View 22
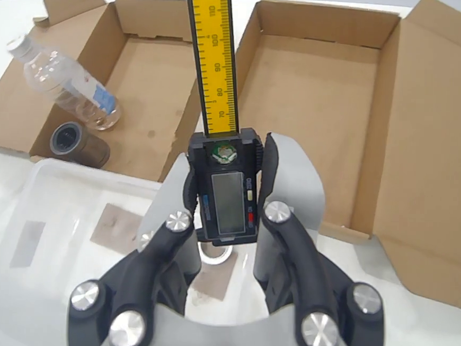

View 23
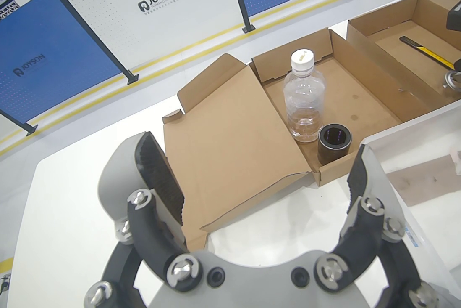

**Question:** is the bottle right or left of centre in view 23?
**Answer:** Right

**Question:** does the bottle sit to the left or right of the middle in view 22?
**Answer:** Left

